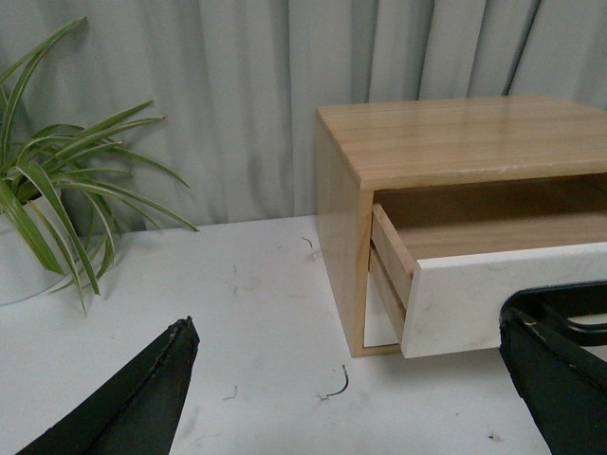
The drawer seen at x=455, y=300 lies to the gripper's right.
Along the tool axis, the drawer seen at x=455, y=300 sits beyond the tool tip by 10.2cm.
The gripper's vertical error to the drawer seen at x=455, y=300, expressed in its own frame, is 8.1cm down.
